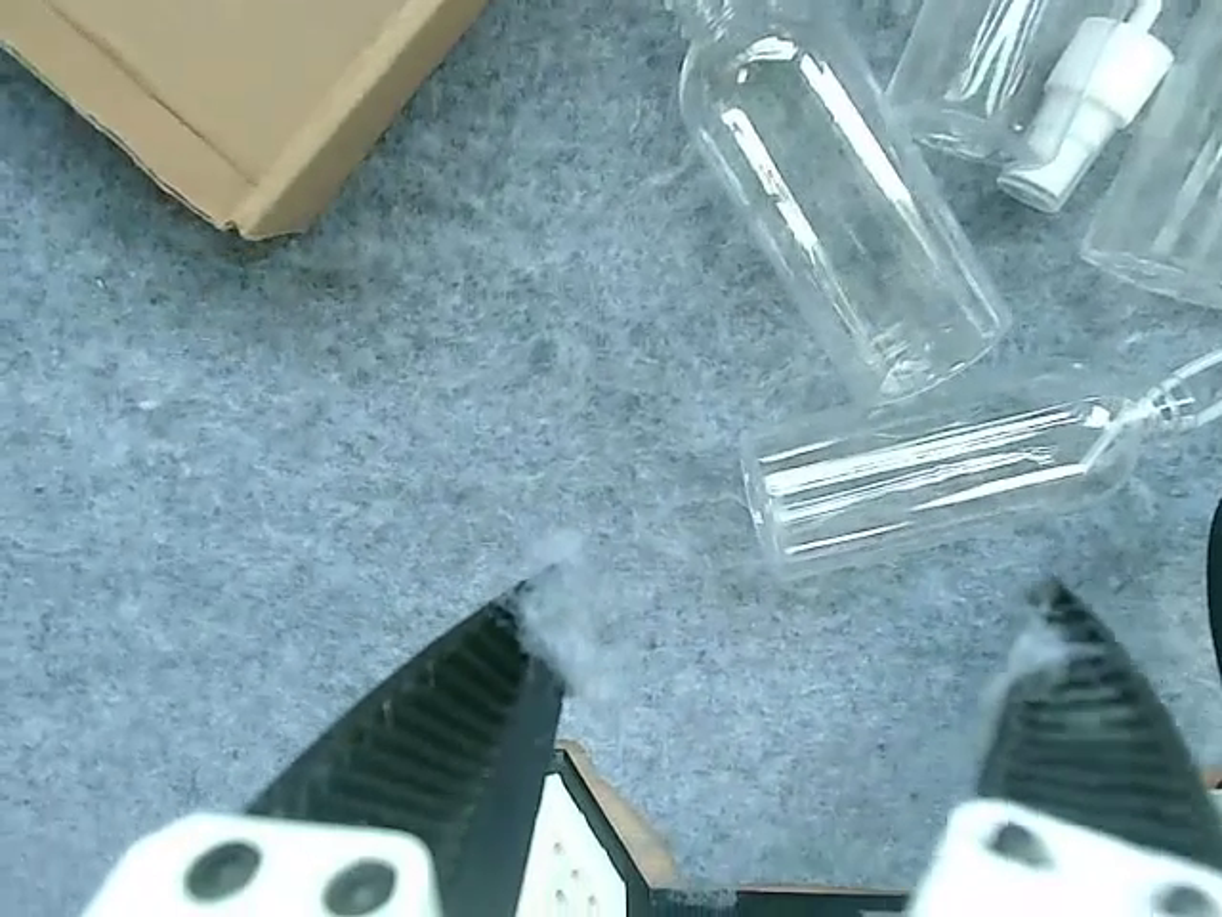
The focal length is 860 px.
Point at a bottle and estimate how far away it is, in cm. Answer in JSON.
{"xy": [833, 190], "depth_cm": 22.4}
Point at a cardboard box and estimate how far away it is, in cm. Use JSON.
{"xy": [249, 104], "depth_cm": 21.5}
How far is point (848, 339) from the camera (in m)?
0.234
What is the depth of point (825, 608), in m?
0.255
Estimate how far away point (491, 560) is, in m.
0.250
